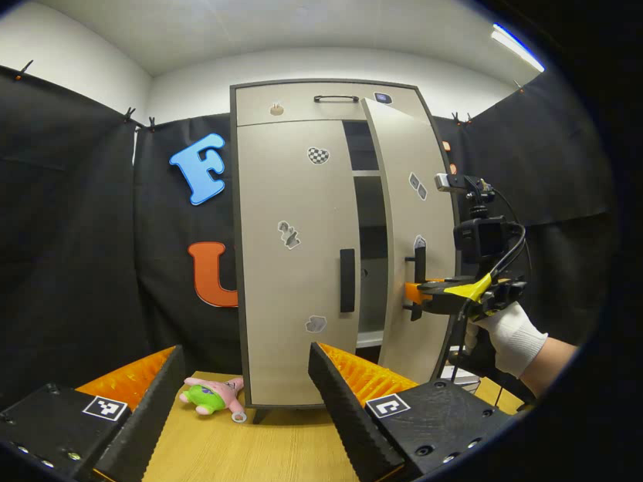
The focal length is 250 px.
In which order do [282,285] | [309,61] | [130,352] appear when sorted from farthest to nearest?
[309,61] > [130,352] > [282,285]

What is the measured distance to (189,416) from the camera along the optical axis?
0.529 meters

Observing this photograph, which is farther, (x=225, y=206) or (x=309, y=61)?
(x=309, y=61)

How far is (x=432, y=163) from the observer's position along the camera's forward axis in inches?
20.63

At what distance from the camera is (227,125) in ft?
3.142

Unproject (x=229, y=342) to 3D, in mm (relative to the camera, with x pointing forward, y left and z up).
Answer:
(940, 374, -507)

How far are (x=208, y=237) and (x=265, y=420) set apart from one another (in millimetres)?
819

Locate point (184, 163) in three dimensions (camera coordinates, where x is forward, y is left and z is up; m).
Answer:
(0.906, 0.577, 0.398)

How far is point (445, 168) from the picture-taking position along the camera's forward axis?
55.6 cm

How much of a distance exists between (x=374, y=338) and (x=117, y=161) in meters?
1.190

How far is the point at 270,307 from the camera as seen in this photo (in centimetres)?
49.3

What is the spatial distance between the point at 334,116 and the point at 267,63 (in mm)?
1392

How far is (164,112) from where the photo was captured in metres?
1.191

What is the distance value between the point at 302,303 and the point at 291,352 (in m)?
0.135

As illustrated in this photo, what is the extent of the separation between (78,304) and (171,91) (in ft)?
5.432

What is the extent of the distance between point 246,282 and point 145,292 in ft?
2.359

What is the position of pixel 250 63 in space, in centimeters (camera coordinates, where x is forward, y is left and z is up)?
(129.7, 38.0, 145.8)

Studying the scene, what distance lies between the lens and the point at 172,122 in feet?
2.957

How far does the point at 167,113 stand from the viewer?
3.917 feet

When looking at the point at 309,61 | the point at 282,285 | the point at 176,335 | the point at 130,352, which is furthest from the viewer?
the point at 309,61

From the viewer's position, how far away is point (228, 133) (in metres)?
0.956

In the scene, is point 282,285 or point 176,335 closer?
point 282,285

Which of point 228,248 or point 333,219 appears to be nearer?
point 333,219
